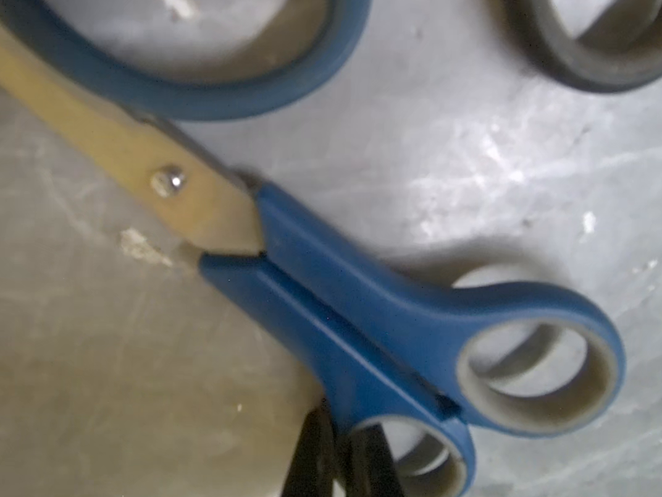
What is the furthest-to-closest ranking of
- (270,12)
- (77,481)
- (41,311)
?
1. (77,481)
2. (41,311)
3. (270,12)

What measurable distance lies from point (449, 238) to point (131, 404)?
0.07m

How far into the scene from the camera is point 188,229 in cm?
7.1

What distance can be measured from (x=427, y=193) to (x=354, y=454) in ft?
0.16

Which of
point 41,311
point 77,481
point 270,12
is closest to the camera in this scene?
point 270,12

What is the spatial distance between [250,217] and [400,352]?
0.04 m

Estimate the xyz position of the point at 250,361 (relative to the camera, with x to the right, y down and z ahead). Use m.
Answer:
(-0.017, 0.021, 0.089)

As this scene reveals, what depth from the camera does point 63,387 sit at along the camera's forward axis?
88 millimetres

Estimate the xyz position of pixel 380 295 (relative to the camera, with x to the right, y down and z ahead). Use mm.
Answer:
(9, 7, 73)

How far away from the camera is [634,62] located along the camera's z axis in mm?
62

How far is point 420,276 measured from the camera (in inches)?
3.26

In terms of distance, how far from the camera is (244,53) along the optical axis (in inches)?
2.45

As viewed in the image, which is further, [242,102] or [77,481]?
[77,481]

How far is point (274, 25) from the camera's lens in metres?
0.06

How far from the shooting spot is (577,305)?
0.08m

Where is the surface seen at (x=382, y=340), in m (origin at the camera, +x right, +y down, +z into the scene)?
(0.009, 0.015, 0.078)

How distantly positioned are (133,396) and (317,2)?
0.265 ft

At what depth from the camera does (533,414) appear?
92mm

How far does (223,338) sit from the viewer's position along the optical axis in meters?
0.09

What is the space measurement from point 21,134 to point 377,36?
59 millimetres

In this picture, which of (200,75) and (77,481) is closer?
(200,75)

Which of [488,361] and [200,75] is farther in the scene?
[488,361]

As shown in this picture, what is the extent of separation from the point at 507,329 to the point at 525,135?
0.04 meters
